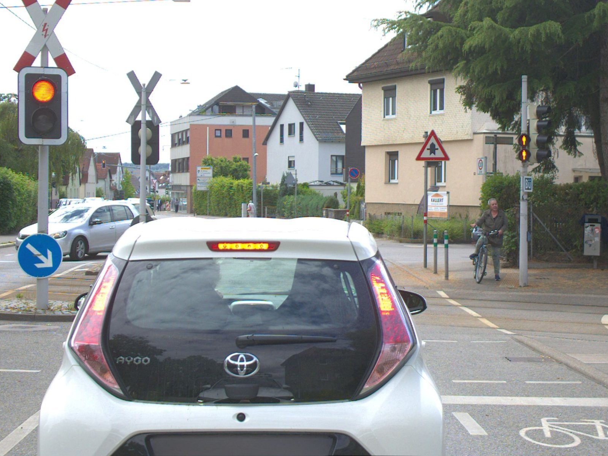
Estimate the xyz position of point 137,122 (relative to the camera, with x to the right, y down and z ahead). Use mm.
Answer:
(-3810, -2393, 29734)

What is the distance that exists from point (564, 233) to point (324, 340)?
24.1 meters

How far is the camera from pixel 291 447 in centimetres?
483

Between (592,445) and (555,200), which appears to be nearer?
(592,445)

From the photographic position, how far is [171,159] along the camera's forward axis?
30.1 metres

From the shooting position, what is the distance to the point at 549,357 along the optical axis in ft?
47.2

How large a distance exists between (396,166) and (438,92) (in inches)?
187

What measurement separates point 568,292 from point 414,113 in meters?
31.6

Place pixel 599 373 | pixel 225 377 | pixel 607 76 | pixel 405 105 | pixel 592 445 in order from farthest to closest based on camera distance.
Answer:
pixel 405 105 → pixel 607 76 → pixel 599 373 → pixel 592 445 → pixel 225 377

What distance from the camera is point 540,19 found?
97.1 feet

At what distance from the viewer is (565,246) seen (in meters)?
28.4

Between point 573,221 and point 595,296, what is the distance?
5032mm

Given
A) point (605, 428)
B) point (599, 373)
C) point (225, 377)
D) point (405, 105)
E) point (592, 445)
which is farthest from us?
point (405, 105)

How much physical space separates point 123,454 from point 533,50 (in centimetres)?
2113

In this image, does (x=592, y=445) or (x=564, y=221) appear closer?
(x=592, y=445)

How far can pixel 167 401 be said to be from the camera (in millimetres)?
4987

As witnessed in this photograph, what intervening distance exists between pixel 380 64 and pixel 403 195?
19.9ft

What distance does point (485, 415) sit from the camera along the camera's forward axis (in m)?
9.84

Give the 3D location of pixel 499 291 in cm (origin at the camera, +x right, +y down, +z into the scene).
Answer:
(368, 119, 2446)

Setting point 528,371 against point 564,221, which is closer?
point 528,371

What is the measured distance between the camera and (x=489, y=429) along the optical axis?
9223 mm

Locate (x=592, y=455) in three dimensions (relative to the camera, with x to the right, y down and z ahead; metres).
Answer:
(1.83, 1.43, 8.27)

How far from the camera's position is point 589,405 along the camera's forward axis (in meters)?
10.6
